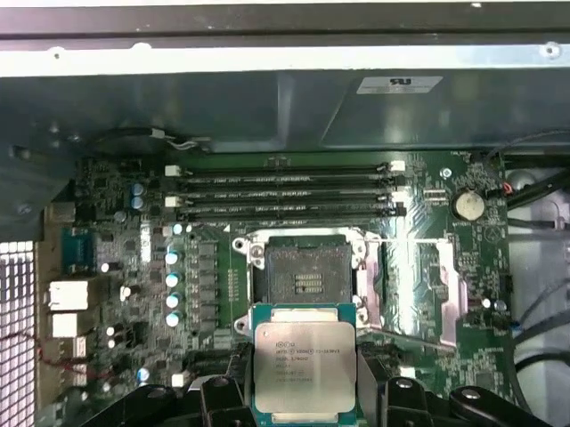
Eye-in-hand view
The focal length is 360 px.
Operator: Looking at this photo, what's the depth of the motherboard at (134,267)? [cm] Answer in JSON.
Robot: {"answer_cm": 24}
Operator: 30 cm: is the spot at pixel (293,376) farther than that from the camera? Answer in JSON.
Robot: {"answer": false}
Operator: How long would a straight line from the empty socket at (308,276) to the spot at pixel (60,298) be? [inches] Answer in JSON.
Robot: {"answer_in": 6}
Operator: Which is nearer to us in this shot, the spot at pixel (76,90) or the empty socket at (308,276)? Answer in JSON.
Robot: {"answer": "spot at pixel (76,90)"}
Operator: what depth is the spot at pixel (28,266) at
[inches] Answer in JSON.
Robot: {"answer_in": 8}
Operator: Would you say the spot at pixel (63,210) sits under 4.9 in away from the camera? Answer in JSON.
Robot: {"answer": false}
